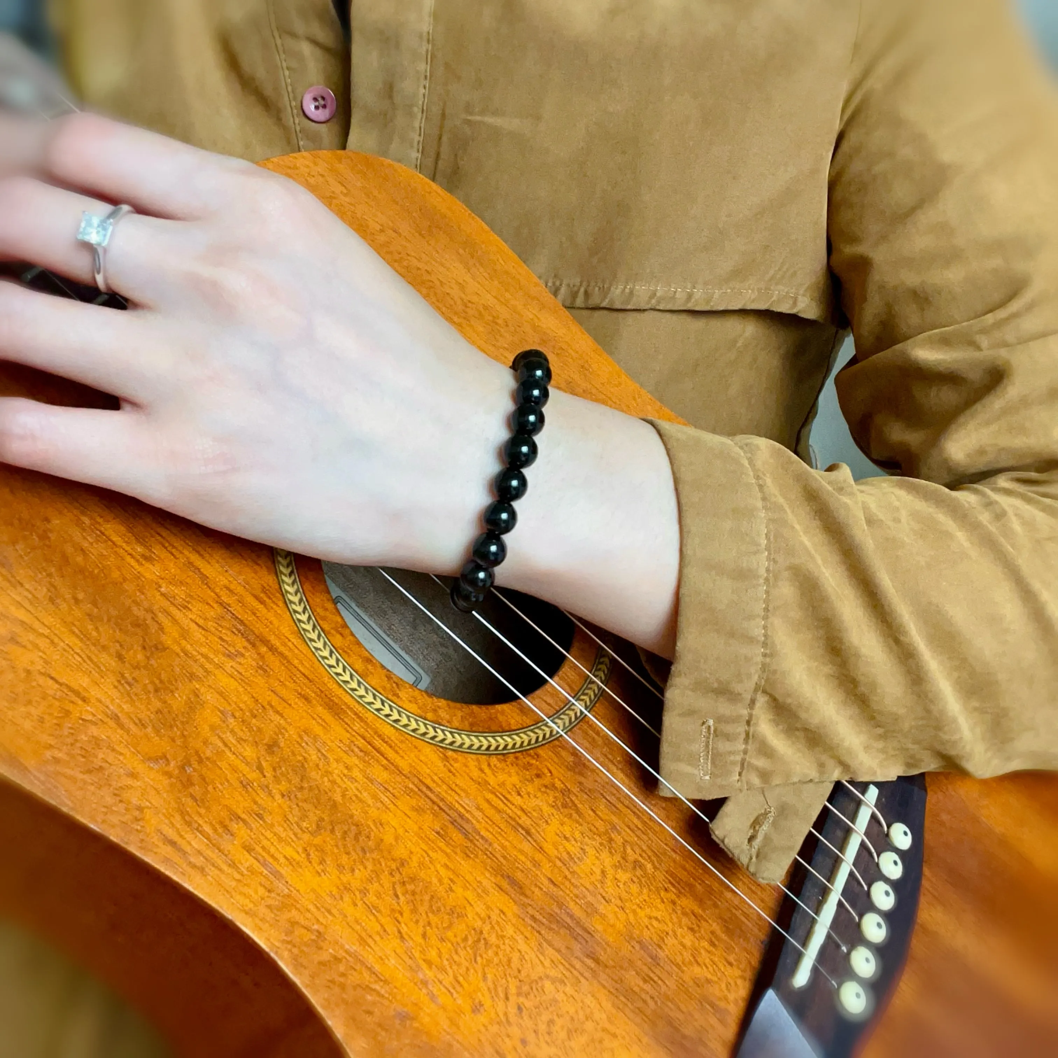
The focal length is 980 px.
the black beaded bracelet at <507, 480> span: 7cm
d(the soundhole at <441, 649>, the black beaded bracelet at <507, 480>): 8cm
distance between the shirt cuff at <714, 614> and the silver ring at <100, 239>: 18cm
depth to the silver ring at <100, 239>: 24cm
